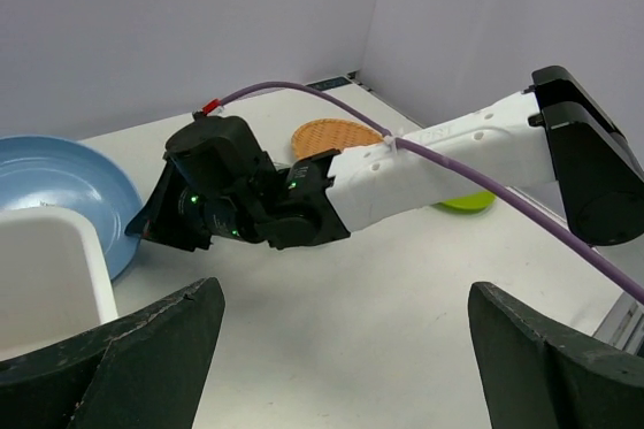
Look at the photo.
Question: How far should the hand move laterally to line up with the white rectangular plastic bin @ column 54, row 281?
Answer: 25.8 centimeters left

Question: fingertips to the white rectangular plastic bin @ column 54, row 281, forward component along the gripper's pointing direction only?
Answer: 13.3 centimeters

